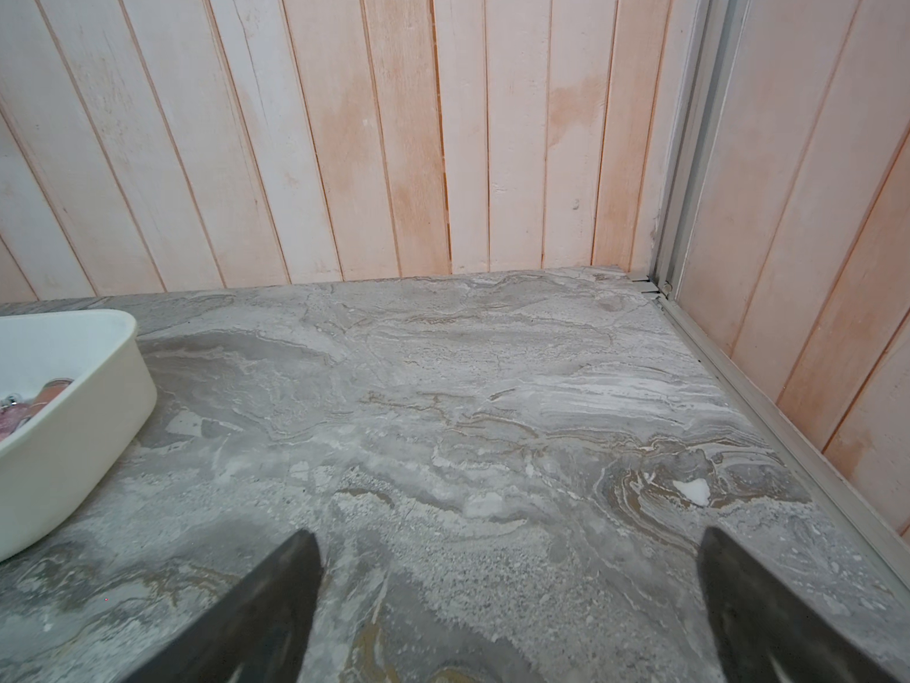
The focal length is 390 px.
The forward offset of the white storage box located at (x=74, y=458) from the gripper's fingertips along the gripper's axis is 10.4 cm.
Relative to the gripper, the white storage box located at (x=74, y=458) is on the left.
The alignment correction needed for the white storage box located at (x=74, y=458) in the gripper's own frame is 25.2 cm left and 7.4 cm down.
